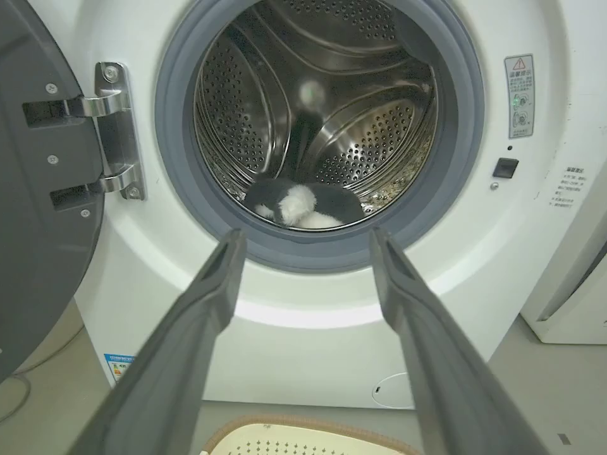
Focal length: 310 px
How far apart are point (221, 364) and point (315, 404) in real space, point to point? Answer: 7.4in
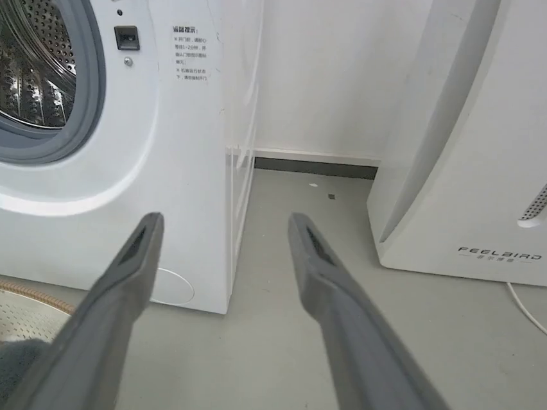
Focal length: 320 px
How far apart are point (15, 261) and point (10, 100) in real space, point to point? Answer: 11.8in
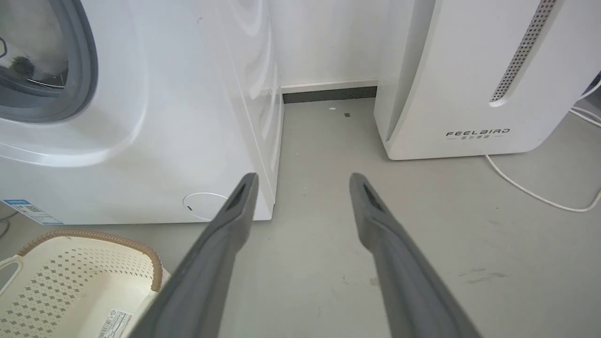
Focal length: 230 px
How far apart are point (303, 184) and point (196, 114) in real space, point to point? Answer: 14.3in
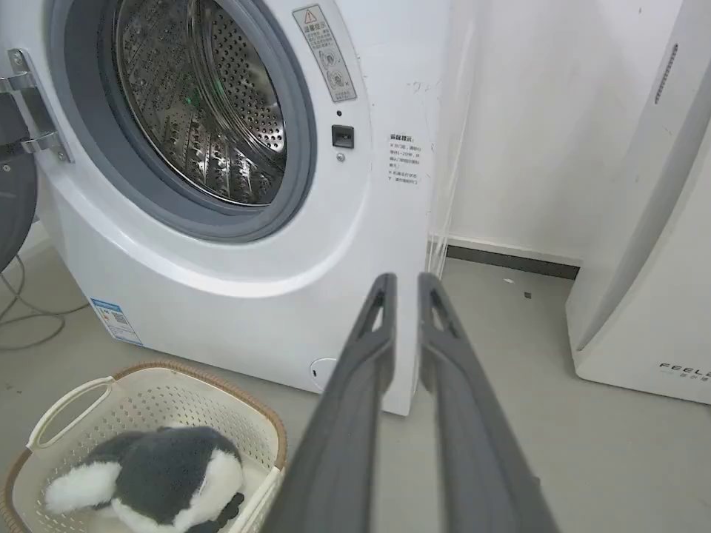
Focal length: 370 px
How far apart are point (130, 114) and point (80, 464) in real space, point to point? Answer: 18.8in
